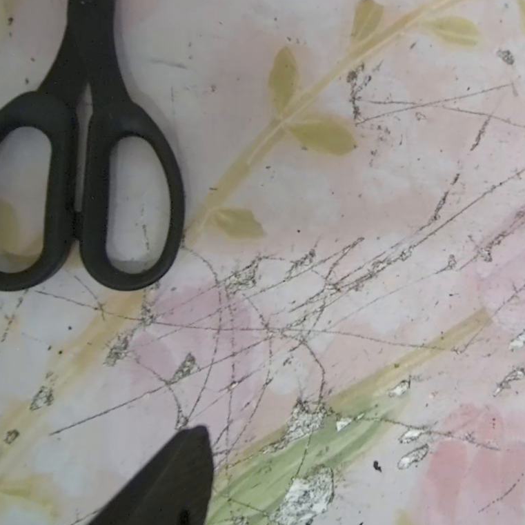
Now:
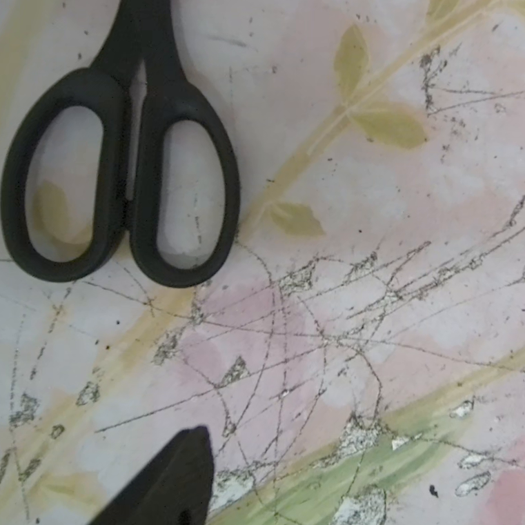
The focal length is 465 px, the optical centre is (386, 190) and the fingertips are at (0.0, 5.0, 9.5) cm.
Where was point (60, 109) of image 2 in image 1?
[9, 130]
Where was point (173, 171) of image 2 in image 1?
[120, 184]
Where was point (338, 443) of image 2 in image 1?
[286, 428]
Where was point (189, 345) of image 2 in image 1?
[140, 345]
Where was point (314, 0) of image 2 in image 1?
[247, 25]
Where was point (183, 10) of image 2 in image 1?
[125, 36]
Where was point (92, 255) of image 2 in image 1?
[43, 265]
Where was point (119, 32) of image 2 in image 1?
[64, 58]
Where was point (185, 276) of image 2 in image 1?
[134, 280]
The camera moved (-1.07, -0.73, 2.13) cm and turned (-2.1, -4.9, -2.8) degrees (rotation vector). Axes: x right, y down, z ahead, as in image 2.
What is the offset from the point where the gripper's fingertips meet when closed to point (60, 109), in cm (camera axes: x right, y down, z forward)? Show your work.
Same point in image 1: (9, 130)
Lens distortion: small
Without the rotation = (9, 130) rotated by (2.1, 4.9, 2.8) degrees = (72, 100)
Disparity in x = 72 - 60 = 12 px
Pixels from centre = 72 - 386 = -314 px
Depth = (focal length · move right - pixels from centre · move ahead) / disparity = (465 · (-1.07) - (-314) · 2.13) / 12 = (-497.55 - (-668.82)) / 12 = 171.27 / 12 = 14.3 cm
Right of the camera ≈ -10.1 cm
Down from the camera ≈ -2.3 cm
Offset = (right, down, depth) - fingertips = (-10.1, -2.3, 14.3) - (0.0, 5.0, 9.5) = (-10.1, -7.3, 4.8) cm
Between the fingers? no
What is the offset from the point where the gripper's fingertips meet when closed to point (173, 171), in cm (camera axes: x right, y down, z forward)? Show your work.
Same point in image 1: (120, 184)
Lens distortion: small, but non-square pixels can throw off triangulation
Estimated depth ≈ 16.3 cm
Right of the camera = (x - centre x) · depth / focal length = (173 - 386) · 16.3 / 465 = -7.5 cm
Down from the camera = (y - centre y) · depth / focal length = (171 - 190) · 16.3 / 465 = -0.7 cm
Offset = (right, down, depth) - fingertips = (-7.5, -0.7, 16.3) - (0.0, 5.0, 9.5) = (-7.5, -5.7, 6.8) cm
Between the fingers? no
